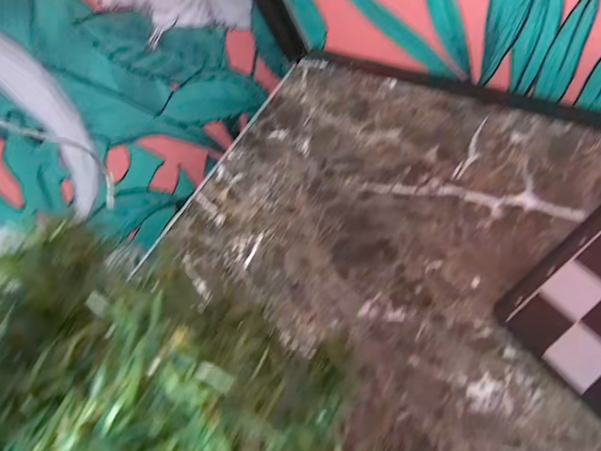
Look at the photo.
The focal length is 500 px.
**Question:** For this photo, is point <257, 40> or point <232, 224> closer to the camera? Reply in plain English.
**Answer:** Of point <257, 40> and point <232, 224>, the shallower in depth is point <232, 224>.

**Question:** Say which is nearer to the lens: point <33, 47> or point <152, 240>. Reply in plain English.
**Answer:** Of point <33, 47> and point <152, 240>, the camera is closer to point <33, 47>.

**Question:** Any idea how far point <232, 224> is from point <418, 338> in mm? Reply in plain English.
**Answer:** Measured in 3D, the distance from point <232, 224> to point <418, 338> is 254 millimetres.

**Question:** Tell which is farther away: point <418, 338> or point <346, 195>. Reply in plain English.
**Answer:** Comparing point <346, 195> and point <418, 338>, the more distant object is point <346, 195>.

